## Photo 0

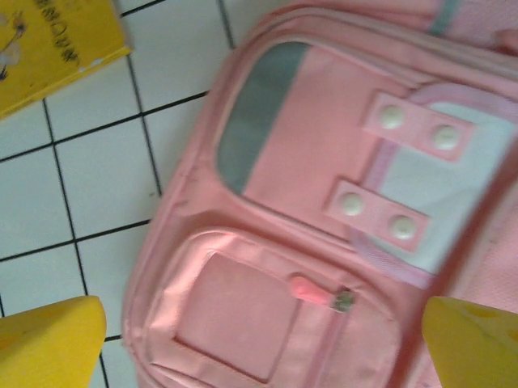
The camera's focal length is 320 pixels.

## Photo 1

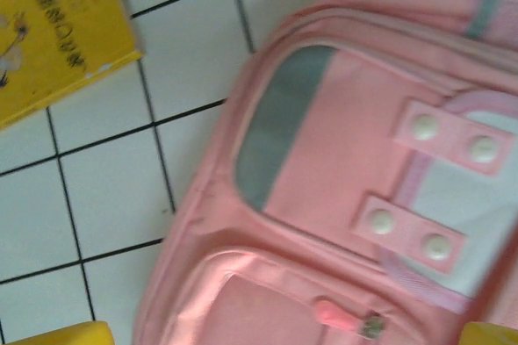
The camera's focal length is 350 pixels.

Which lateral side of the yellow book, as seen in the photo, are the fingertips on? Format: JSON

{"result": "right"}

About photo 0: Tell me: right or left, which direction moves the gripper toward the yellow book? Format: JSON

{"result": "left"}

